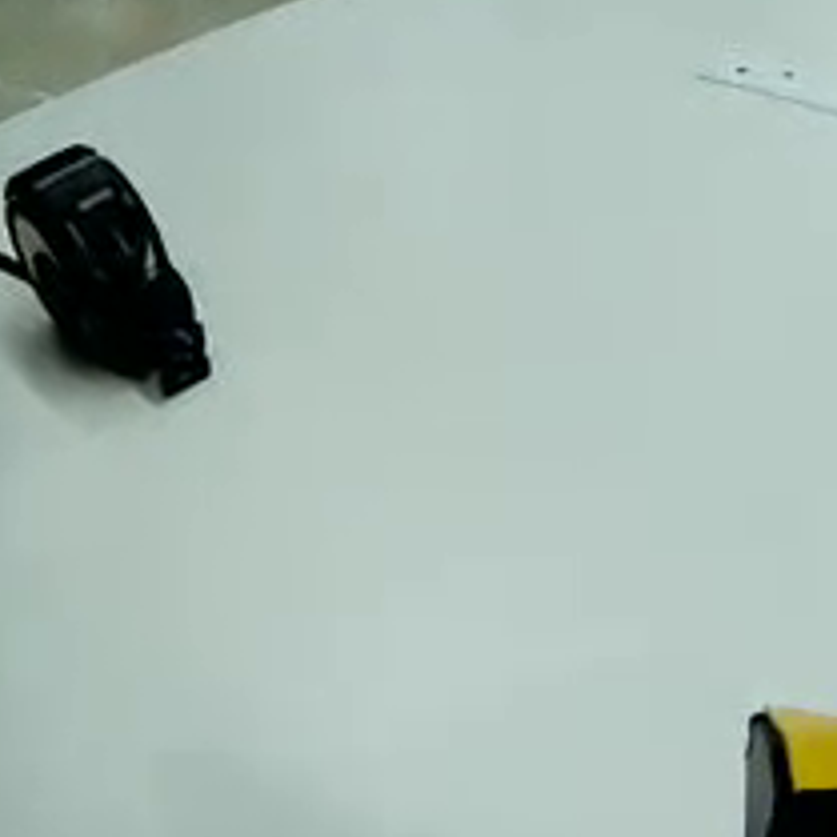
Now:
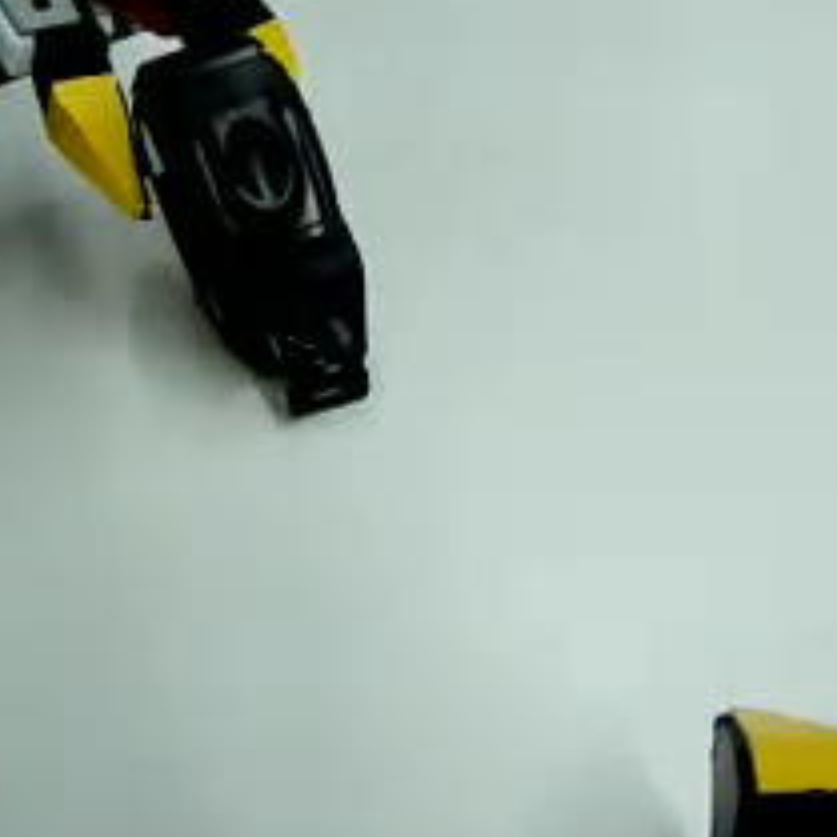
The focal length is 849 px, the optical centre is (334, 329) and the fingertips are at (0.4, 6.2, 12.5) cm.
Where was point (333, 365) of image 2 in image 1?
[184, 357]
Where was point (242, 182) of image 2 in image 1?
[108, 245]
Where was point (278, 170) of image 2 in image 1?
[131, 233]
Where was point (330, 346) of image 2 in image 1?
[179, 345]
